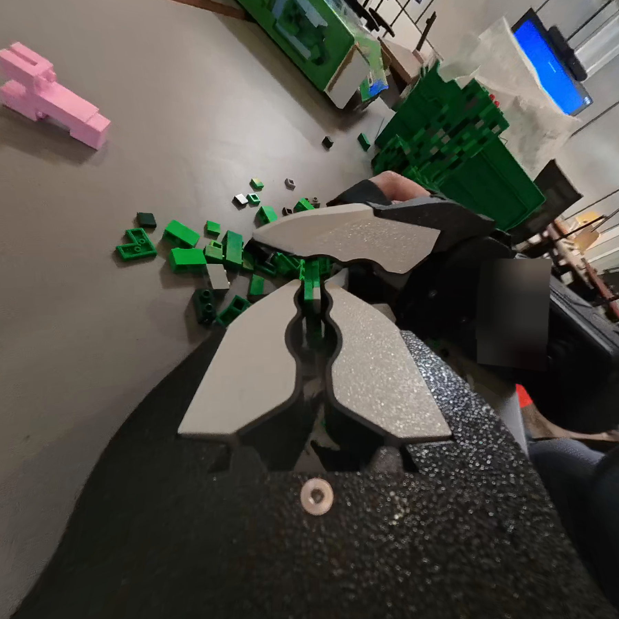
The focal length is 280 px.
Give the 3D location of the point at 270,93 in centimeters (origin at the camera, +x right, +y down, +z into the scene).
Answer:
(-4.4, -24.7, 31.3)

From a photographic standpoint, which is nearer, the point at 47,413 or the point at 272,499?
the point at 272,499

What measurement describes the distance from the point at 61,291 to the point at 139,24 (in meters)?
0.254

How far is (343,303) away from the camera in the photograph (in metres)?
0.109

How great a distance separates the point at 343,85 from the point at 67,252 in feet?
1.407

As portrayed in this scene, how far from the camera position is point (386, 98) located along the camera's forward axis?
47.74 inches

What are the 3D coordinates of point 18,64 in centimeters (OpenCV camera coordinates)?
(-12.7, -10.7, 12.1)

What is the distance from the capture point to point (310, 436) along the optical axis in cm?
15.2

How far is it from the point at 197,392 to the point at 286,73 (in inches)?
17.84

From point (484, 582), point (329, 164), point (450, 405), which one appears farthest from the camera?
point (329, 164)

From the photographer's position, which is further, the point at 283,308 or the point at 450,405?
the point at 283,308

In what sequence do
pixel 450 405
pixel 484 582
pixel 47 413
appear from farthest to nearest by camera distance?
pixel 47 413 > pixel 450 405 > pixel 484 582

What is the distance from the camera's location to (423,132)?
1.111 ft

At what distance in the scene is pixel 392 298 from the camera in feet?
0.563

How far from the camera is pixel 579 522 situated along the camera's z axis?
0.241 metres

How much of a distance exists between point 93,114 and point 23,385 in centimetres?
13.6

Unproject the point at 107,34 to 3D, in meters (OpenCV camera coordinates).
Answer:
(-0.145, -0.199, 0.199)

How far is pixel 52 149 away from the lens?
139 mm

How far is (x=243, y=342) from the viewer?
0.090 metres

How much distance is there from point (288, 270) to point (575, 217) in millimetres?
6103

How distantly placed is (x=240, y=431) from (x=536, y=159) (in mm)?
682

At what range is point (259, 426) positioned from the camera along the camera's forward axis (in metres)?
0.066
